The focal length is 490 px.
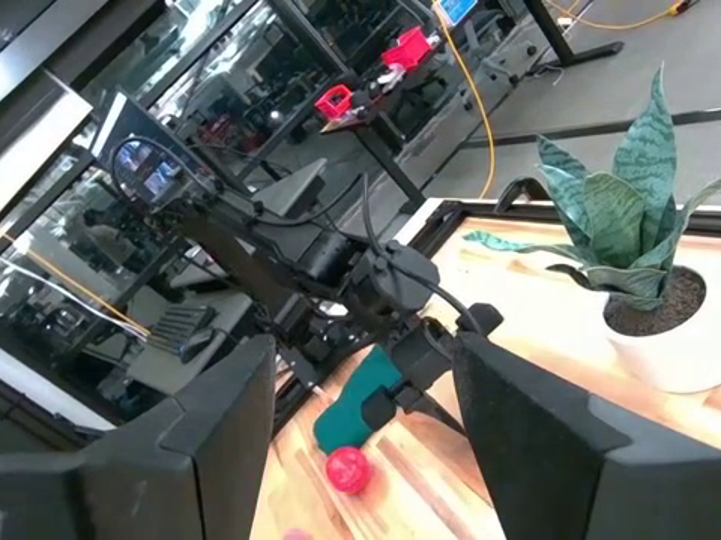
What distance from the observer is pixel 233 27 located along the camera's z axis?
3.592 meters

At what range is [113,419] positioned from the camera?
134.67 inches

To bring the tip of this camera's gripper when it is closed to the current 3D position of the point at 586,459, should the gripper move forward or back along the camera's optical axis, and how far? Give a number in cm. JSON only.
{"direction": "back", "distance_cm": 4.7}

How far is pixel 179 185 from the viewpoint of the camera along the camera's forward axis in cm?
62.2

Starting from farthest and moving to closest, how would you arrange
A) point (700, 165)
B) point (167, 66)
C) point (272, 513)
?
1. point (167, 66)
2. point (700, 165)
3. point (272, 513)

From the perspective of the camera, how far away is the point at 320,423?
73.5 centimetres

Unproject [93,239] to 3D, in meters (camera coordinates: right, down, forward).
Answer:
(-1.920, -0.223, 3.350)

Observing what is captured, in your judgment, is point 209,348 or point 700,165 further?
point 700,165

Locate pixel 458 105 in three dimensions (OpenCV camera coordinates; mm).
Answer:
(817, -1387, 4161)

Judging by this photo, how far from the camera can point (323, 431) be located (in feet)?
2.346

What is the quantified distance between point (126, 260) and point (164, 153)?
2.480 m

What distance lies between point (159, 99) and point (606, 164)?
115.43 inches

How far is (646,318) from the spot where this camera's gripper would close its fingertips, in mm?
395

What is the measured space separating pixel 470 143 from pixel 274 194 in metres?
2.244

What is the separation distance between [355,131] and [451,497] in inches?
100.88

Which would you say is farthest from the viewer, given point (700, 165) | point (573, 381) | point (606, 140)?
point (606, 140)

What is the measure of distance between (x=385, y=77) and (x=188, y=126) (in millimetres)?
1713

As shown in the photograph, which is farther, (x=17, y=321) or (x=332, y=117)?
(x=17, y=321)

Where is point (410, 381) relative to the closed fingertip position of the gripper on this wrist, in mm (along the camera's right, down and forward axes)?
(51, 102, 421)

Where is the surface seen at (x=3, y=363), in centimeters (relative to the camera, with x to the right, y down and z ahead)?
(-232.1, 61.0, 297.0)

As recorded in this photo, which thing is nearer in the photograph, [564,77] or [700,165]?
[700,165]

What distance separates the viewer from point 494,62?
3674 millimetres

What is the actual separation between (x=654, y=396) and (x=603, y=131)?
7.631ft

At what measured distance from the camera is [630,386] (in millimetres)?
466

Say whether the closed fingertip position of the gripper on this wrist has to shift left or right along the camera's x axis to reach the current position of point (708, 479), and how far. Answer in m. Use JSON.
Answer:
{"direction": "right", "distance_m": 0.029}

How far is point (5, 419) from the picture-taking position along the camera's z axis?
25.46 inches

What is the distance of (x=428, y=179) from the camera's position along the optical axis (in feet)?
11.386
